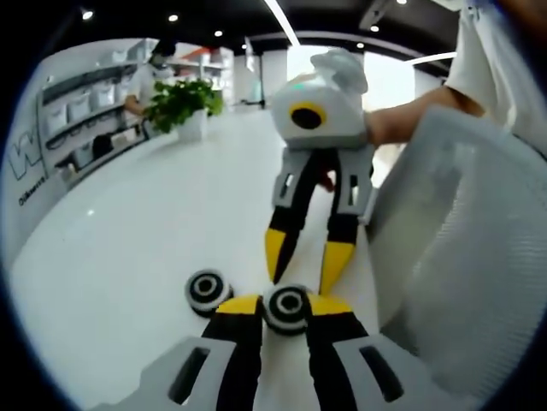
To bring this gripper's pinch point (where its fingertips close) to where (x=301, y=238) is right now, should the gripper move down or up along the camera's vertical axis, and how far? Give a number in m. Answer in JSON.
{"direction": "up", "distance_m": 0.026}

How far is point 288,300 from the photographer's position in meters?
0.126

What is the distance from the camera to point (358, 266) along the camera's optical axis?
0.554ft

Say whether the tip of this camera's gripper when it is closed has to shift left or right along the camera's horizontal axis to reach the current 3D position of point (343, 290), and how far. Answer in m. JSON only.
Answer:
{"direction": "right", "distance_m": 0.056}

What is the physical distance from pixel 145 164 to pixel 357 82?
0.651 metres

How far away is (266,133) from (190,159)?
1.080 feet

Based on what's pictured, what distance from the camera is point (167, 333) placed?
10.9 centimetres

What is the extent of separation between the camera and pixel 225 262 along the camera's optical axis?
17.9 cm

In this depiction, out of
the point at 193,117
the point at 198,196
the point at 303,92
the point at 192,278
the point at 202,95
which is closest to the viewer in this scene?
the point at 303,92

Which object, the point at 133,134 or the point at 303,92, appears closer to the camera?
the point at 303,92

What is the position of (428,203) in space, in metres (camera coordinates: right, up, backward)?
(0.164, 0.007, -0.149)

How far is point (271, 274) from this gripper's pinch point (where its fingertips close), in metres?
0.039

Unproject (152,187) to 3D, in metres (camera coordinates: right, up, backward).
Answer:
(-0.286, 0.052, -0.338)

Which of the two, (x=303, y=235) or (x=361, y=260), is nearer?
(x=361, y=260)

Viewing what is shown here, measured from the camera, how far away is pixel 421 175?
161 millimetres

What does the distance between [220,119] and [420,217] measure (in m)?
1.440

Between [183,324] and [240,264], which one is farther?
[240,264]

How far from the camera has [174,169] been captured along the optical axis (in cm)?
41.4

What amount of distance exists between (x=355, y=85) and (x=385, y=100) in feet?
17.702

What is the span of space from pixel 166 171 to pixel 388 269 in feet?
1.683

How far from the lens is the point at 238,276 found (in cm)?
16.5

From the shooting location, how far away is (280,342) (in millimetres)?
112

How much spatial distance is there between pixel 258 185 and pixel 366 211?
0.710 ft

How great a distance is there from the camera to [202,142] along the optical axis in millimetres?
625

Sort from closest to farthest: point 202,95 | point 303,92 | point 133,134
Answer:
1. point 303,92
2. point 202,95
3. point 133,134

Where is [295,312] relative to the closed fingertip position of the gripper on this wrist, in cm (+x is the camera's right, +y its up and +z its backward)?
(0.8, -1.5, -0.1)

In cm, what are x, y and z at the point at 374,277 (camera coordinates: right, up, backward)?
(9.6, -6.8, -15.5)
